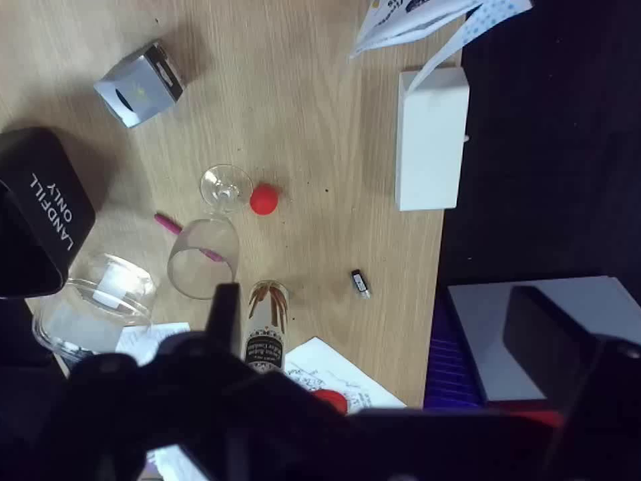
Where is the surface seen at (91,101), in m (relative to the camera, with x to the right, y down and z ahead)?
(-0.311, -0.189, 0.647)

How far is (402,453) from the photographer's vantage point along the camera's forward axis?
7.6cm

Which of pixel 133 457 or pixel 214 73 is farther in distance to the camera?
pixel 214 73

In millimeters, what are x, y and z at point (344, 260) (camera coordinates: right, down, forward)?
(39, 33, 814)

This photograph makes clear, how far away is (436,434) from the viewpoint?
92mm

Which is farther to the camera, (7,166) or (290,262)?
(290,262)

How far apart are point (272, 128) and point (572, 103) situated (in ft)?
3.690

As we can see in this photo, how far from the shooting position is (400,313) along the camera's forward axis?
88.7 cm

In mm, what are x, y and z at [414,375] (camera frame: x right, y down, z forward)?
(186, 269, 986)

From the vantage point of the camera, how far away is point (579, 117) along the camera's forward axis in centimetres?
147.3

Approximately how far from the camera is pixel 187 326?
0.894 meters

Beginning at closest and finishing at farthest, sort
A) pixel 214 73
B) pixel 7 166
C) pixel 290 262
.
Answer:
pixel 7 166, pixel 214 73, pixel 290 262

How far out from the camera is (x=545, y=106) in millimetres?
1451

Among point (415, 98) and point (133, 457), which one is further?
point (415, 98)

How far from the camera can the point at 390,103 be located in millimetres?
662

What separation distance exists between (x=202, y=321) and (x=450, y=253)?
1.099 m

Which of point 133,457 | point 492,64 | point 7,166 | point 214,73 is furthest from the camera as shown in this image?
point 492,64

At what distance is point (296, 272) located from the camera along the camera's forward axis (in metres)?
0.827

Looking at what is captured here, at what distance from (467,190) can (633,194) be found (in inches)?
20.40

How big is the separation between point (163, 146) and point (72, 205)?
0.491 feet

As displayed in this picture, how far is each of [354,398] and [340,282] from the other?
317mm

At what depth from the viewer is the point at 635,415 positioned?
92mm

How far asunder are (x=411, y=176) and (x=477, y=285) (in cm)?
125.2
